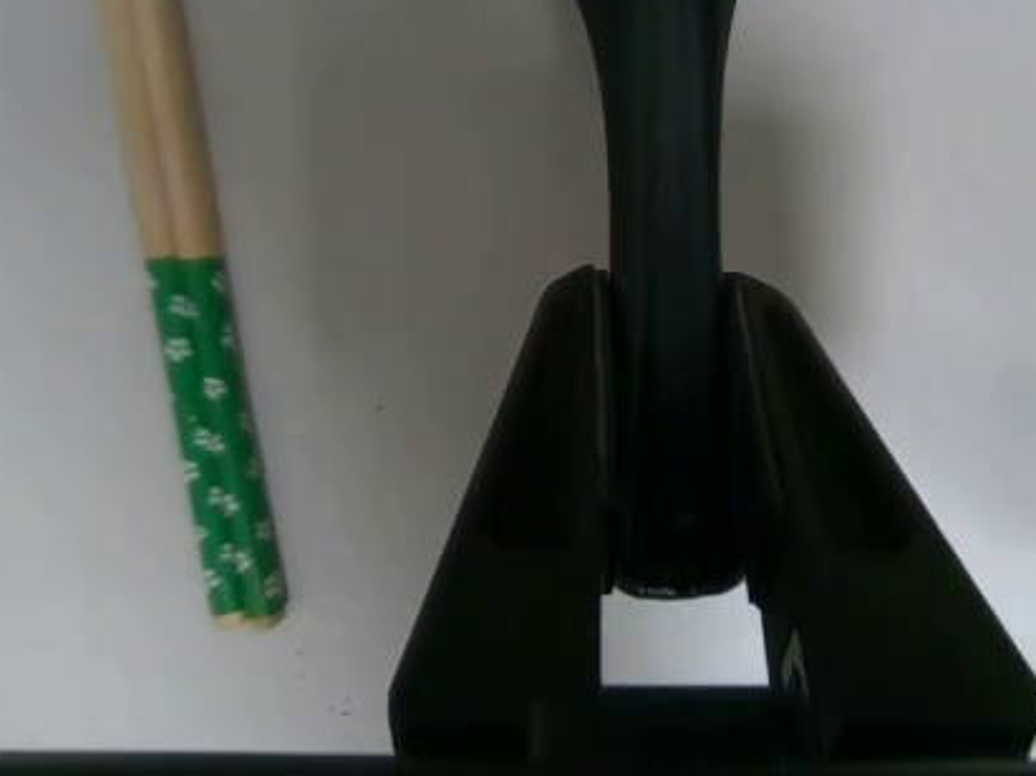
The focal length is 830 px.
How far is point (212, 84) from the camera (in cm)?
16.6
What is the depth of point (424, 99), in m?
0.166
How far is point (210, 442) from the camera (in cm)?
16.7
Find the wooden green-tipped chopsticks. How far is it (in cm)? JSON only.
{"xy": [177, 245], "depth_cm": 16.6}
